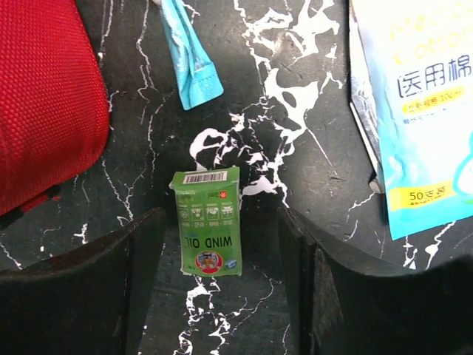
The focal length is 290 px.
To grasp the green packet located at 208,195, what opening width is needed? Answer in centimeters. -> 3.1
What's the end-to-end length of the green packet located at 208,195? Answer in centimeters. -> 5.7
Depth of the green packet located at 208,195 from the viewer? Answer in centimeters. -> 14.4
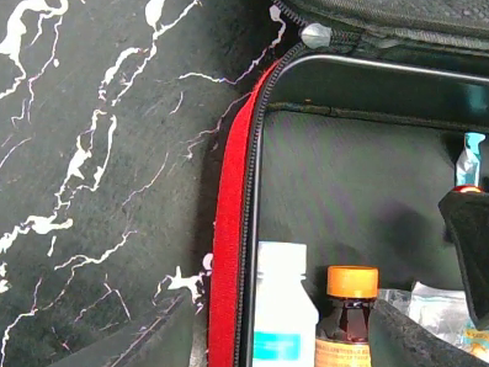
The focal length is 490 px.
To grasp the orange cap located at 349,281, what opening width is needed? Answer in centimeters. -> 1.7
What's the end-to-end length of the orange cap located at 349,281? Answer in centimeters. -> 2.8
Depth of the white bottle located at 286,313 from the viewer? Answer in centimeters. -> 25.2
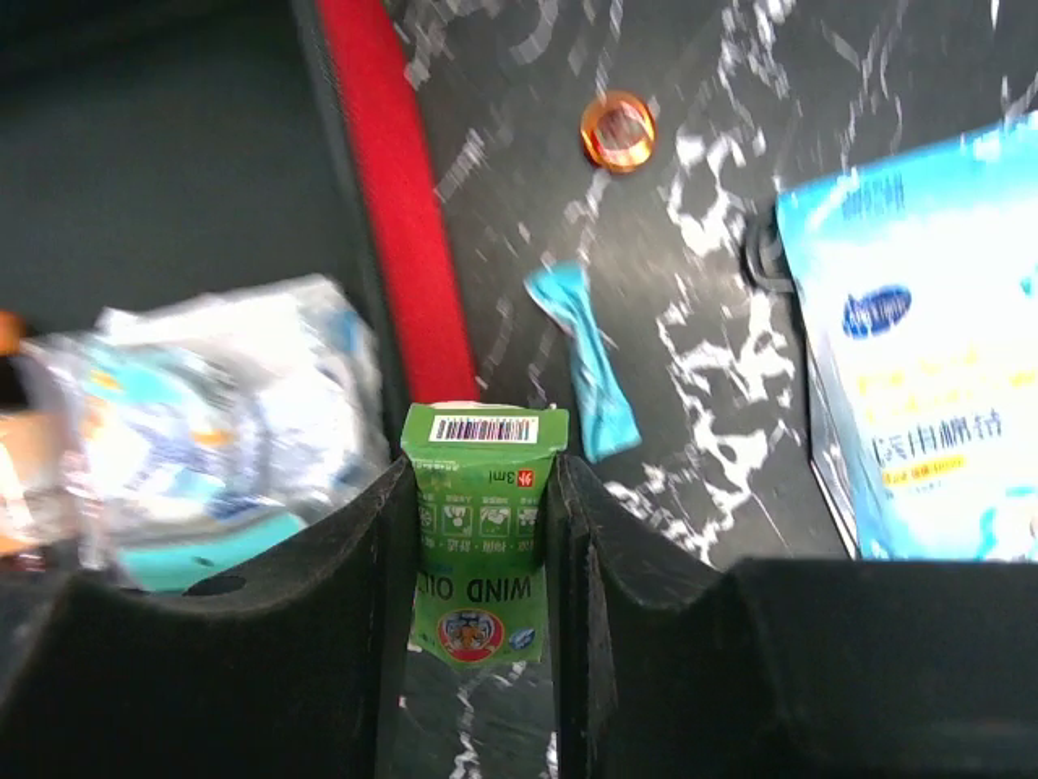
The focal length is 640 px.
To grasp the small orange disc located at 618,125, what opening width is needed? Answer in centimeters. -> 2.8
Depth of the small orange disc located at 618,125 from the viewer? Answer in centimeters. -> 22.4
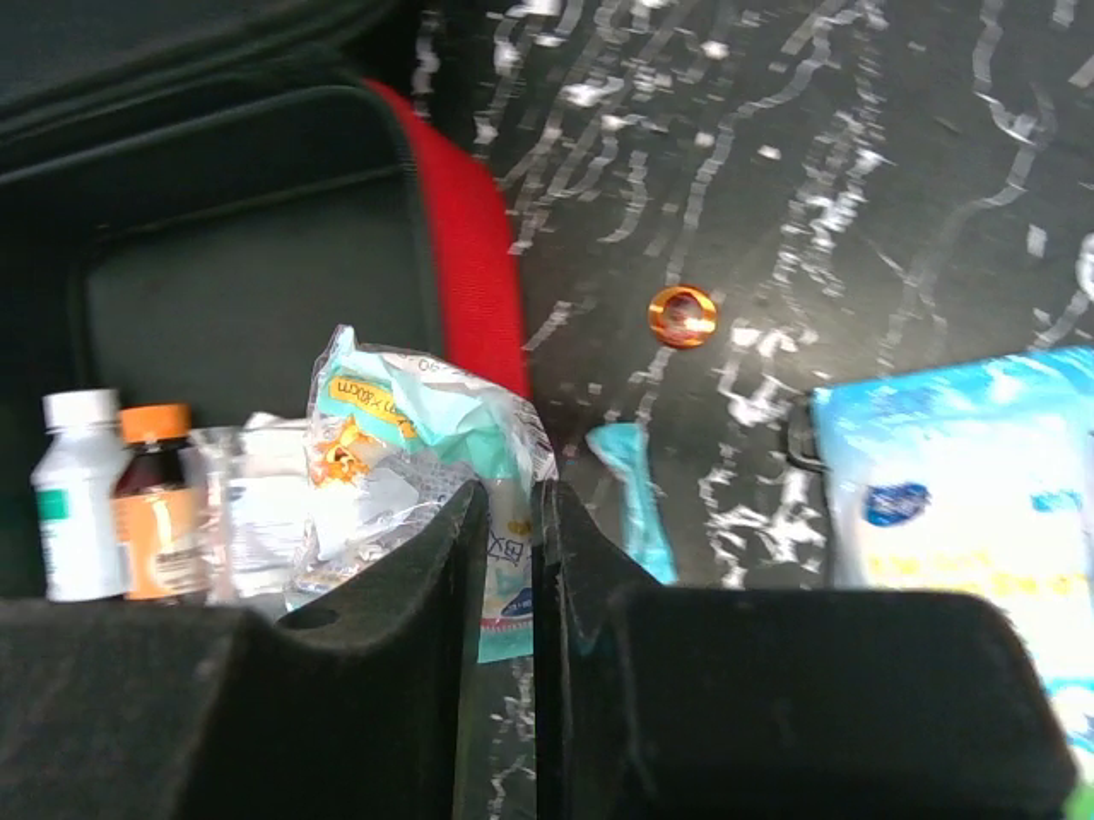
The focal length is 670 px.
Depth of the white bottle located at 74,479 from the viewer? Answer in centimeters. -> 31.2
